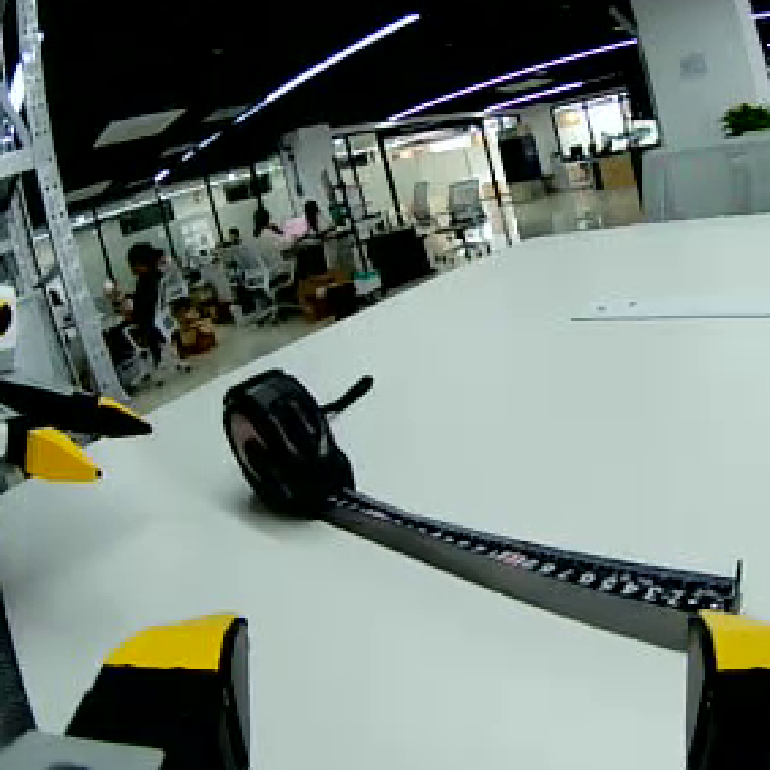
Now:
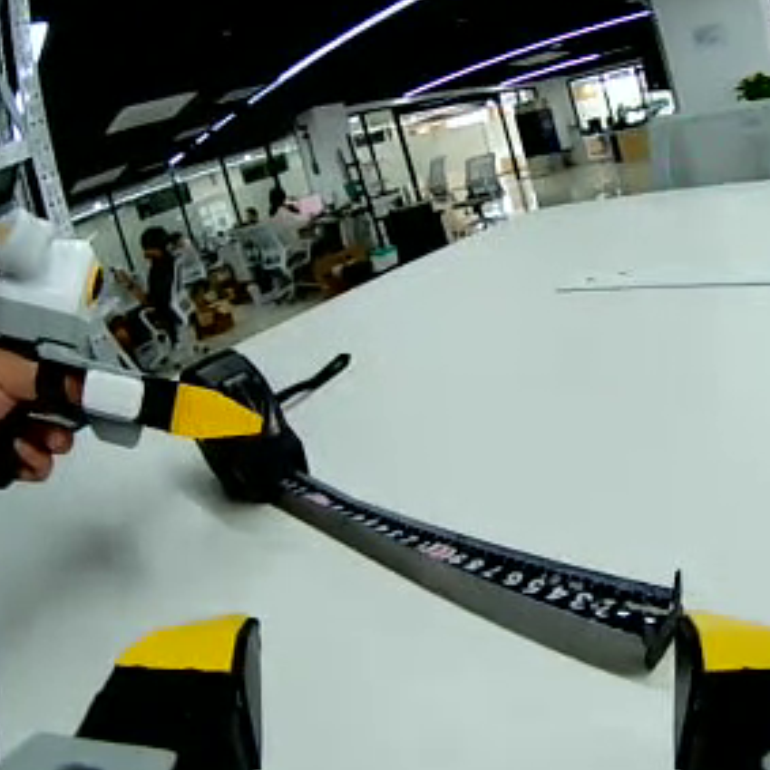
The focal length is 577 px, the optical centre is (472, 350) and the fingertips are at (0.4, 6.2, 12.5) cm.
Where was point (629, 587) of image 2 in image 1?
[695, 579]
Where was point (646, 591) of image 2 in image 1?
[710, 581]
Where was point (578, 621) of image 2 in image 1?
[652, 610]
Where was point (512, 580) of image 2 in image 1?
[586, 580]
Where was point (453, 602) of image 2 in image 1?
[525, 602]
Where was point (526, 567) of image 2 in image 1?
[597, 568]
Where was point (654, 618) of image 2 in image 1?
[720, 603]
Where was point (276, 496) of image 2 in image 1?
[324, 512]
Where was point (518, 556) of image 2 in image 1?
[587, 559]
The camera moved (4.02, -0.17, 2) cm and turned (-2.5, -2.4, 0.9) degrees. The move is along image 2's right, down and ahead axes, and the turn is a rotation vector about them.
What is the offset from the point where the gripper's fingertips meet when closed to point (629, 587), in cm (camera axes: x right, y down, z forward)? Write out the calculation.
Match in image 1: (695, 579)
Lens distortion: too large to triangulate
Depth ~ 17.1 cm
Right of the camera ~ 5.1 cm
Down from the camera ~ 7.7 cm
Offset = (right, down, depth) - fingertips = (5.1, 7.7, 17.1) - (0.4, 6.2, 12.5) = (4.7, 1.5, 4.6) cm
Is that point where the fingertips would close? no
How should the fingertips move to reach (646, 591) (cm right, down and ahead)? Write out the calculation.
Match in image 1: (710, 581)
Lens distortion: too large to triangulate
Depth ~ 16.6 cm
Right of the camera ~ 5.5 cm
Down from the camera ~ 7.7 cm
Offset = (right, down, depth) - fingertips = (5.5, 7.7, 16.6) - (0.4, 6.2, 12.5) = (5.1, 1.5, 4.1) cm
Is that point where the fingertips would close? no
